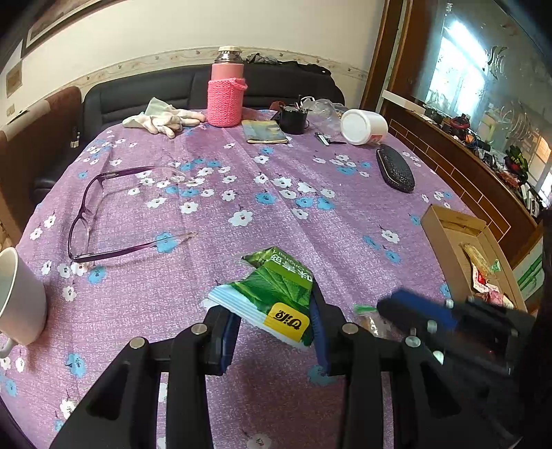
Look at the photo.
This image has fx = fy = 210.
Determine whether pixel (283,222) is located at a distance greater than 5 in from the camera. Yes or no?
yes
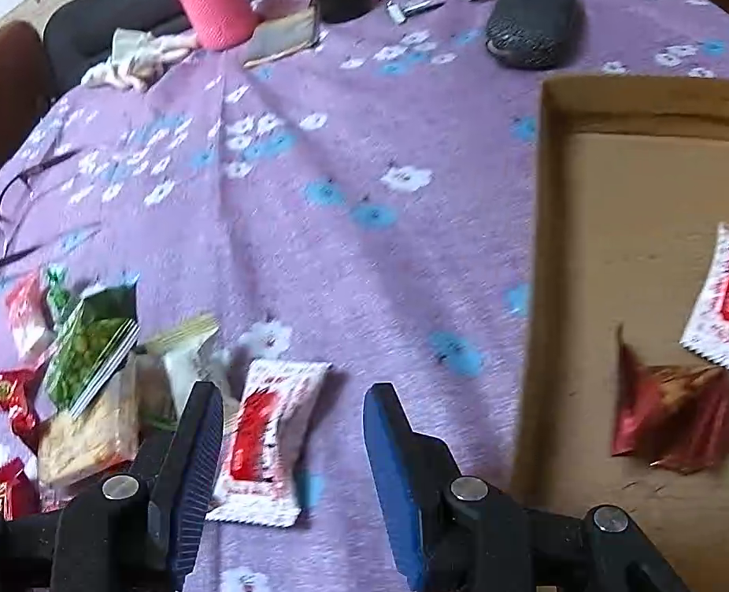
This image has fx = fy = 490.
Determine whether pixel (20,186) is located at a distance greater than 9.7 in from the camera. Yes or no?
yes
